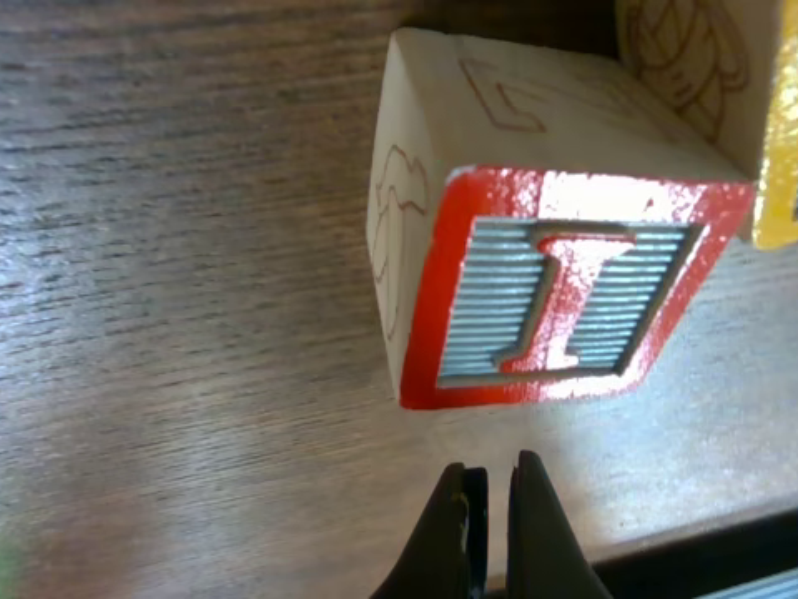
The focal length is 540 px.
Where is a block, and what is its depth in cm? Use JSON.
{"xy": [556, 213], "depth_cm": 4.4}
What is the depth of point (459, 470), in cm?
8.8
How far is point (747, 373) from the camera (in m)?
0.13
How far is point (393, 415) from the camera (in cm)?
11.0
